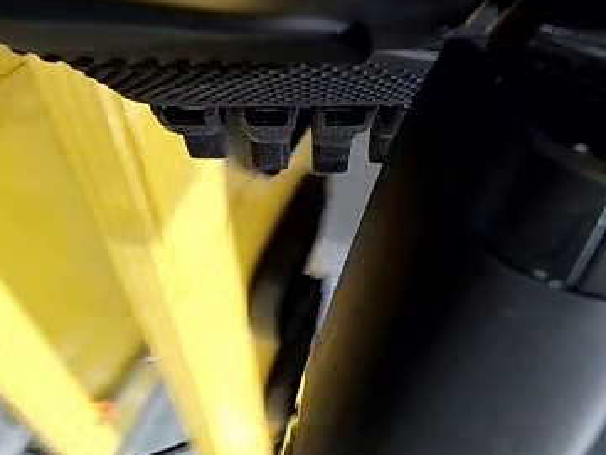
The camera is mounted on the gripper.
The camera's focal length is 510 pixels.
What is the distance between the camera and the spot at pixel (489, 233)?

5.4 cm.

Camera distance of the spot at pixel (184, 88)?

8.9 cm.

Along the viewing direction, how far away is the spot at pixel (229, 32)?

6.0 cm.

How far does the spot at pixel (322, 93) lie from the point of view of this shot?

8.4 cm.

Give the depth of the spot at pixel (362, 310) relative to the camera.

7.0 cm.

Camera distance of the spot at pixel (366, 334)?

6.9 cm.

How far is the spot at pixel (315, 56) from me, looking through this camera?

6.5 cm.

